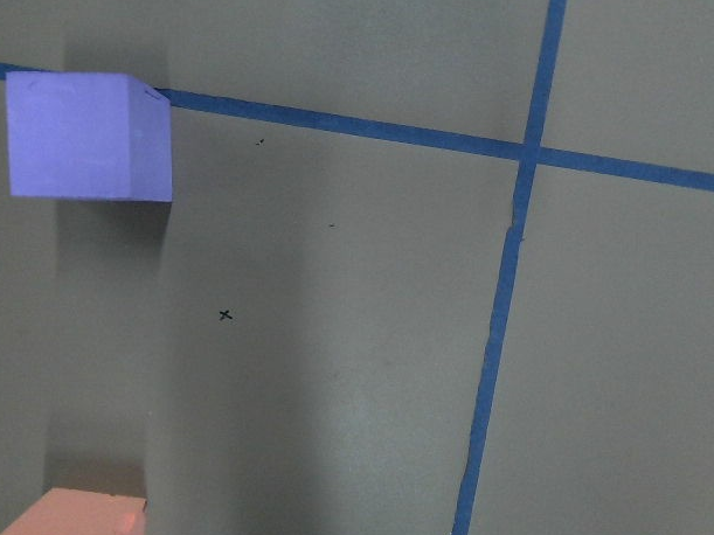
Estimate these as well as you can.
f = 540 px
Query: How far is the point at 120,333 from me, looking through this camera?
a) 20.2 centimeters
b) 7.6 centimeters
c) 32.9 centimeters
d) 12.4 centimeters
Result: c) 32.9 centimeters
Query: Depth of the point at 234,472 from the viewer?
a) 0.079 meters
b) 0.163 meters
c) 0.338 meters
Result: c) 0.338 meters
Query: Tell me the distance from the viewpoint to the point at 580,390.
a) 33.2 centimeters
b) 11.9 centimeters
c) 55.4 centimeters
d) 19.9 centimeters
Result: a) 33.2 centimeters
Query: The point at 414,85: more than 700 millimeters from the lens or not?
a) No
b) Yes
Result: a) No
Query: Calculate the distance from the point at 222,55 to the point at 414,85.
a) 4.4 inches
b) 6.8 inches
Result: a) 4.4 inches
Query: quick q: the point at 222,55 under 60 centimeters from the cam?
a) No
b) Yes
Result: b) Yes
